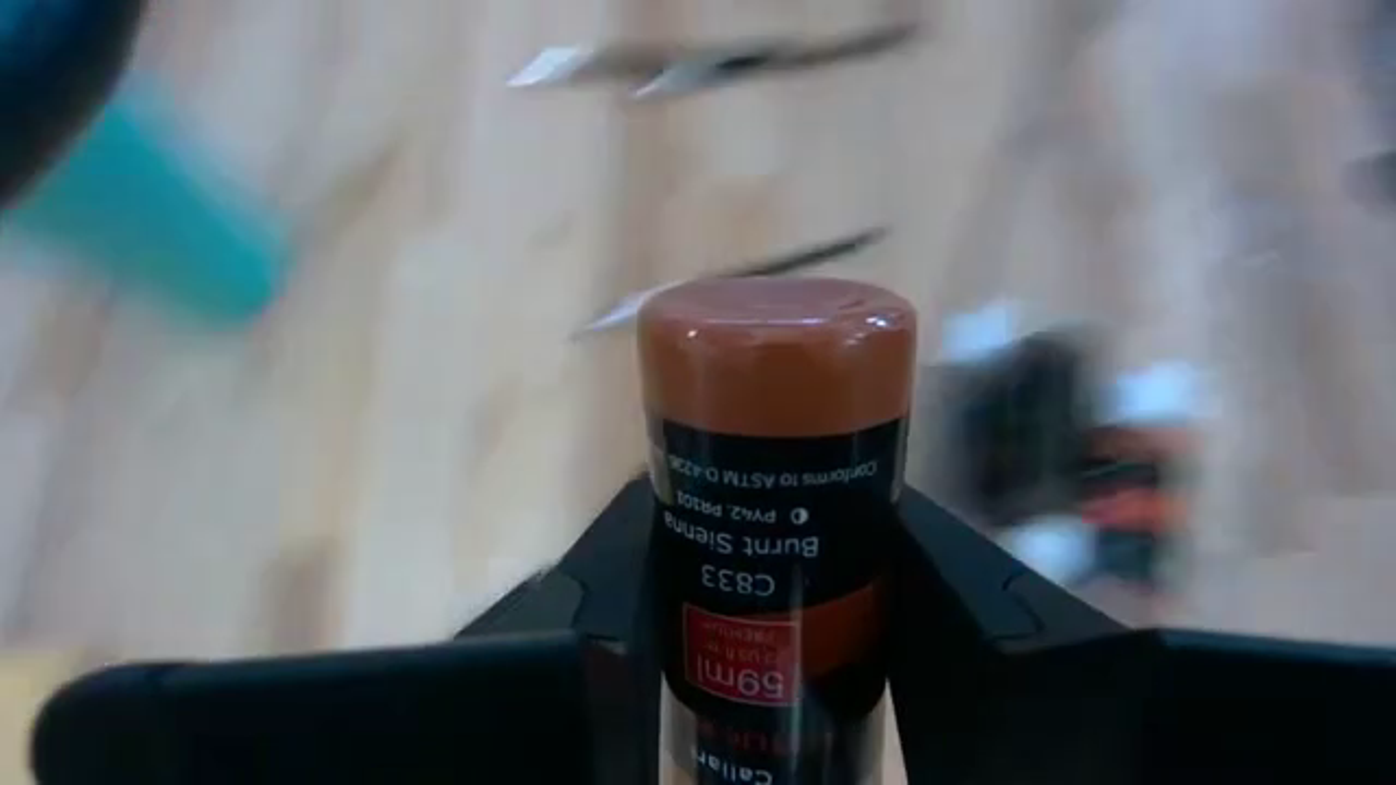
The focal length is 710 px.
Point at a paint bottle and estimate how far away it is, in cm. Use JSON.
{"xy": [777, 356], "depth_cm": 7.1}
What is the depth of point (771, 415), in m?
0.072
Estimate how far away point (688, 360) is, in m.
0.074
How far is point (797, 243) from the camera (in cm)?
32.6
